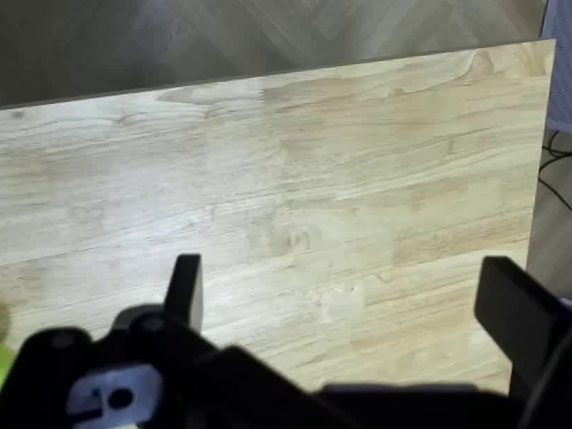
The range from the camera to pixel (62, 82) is 105.2 cm.
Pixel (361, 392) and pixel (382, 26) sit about 130.2 cm from each other.
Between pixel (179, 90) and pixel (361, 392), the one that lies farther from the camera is pixel (179, 90).
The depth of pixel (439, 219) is 62.0 cm.
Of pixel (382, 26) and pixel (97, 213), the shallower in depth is pixel (97, 213).
